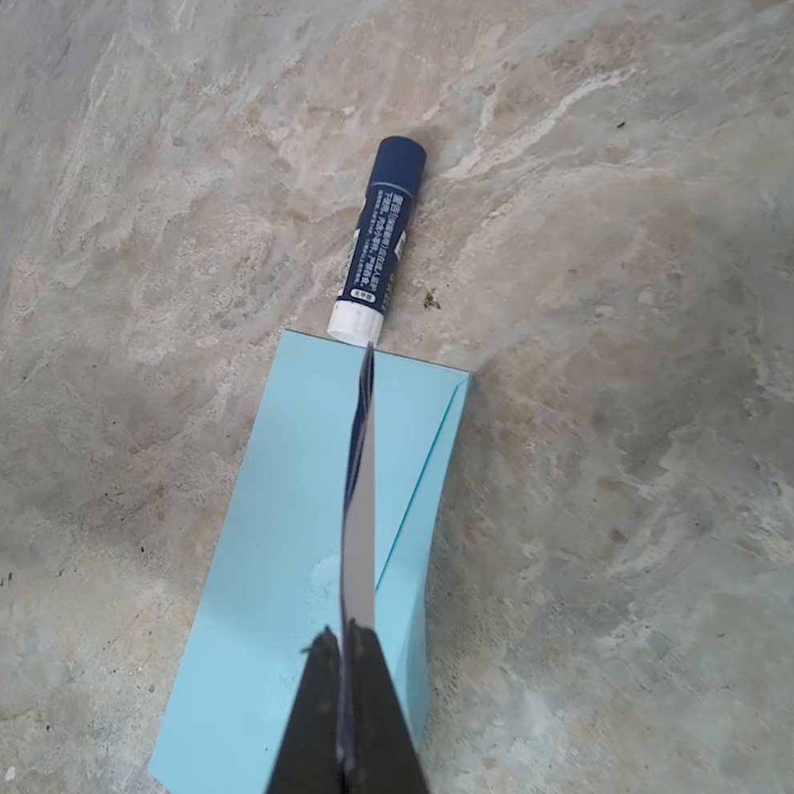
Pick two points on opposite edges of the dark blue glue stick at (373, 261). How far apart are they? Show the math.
Real size ≈ 10.0 cm
Edges: (350, 343), (408, 139)
Apparent size = √((408 − 350)² + (343 − 139)²) = 212 px
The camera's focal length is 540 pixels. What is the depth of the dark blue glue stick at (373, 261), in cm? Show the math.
Depth = focal length × real size / apparent size = 540 × 10.0 / 212 = 25.5 cm
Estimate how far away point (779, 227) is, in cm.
20.6
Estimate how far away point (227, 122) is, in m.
0.373
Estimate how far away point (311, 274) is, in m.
0.306
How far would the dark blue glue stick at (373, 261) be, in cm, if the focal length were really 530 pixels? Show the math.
Depth = focal length × real size / apparent size = 530 × 10.0 / 212 = 25.0 cm
